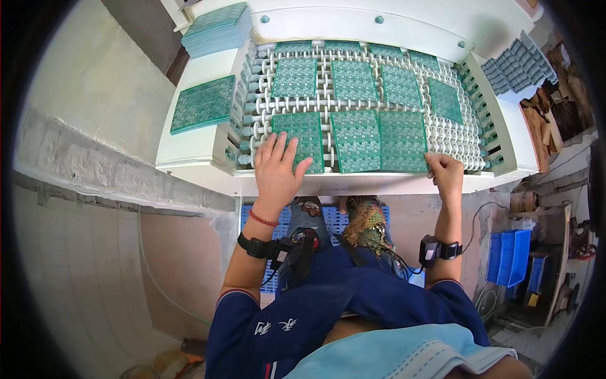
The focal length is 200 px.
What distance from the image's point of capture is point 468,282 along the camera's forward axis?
115.6cm

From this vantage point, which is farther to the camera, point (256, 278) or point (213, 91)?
point (256, 278)

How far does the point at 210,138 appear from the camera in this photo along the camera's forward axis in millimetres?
301

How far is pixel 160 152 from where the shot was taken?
0.303 m

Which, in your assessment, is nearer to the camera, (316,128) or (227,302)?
(227,302)

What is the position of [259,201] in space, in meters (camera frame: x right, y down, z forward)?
(-0.094, 0.019, 0.357)

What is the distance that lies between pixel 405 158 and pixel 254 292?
417 millimetres

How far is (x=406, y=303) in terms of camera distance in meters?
0.219

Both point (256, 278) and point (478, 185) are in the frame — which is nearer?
point (256, 278)

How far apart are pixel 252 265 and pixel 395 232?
38.08 inches

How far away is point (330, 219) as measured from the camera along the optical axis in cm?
128.4

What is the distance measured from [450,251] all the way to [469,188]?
1.813 ft

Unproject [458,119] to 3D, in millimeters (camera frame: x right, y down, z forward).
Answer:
(415, -200, 396)

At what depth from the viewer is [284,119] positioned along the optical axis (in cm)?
40.1

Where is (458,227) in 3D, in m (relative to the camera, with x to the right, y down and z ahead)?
(0.299, 0.073, 0.302)

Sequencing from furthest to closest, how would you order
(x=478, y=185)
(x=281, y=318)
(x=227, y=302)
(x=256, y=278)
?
(x=478, y=185), (x=256, y=278), (x=227, y=302), (x=281, y=318)

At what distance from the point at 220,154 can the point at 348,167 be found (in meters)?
0.248

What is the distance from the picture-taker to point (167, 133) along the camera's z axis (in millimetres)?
304

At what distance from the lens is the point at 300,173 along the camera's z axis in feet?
1.185

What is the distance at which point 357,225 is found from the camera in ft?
2.099

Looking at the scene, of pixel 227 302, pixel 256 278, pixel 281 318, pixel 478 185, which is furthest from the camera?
pixel 478 185

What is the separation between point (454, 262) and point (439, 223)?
0.324ft

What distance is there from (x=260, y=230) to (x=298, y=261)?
0.531ft
